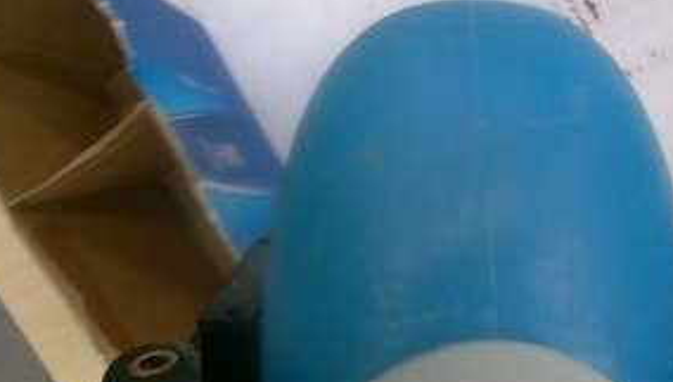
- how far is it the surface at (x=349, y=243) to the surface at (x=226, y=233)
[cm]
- About 20.3 centimetres apart.
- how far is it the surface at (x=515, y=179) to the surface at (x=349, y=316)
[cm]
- About 2.9 centimetres apart.
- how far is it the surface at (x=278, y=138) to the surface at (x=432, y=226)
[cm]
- About 36.6 centimetres apart.
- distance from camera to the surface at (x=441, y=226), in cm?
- It's 6.6 centimetres away.
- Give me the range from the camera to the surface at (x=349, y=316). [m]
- About 0.067 metres from the camera.
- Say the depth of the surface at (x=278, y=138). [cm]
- About 42.5 centimetres from the camera.
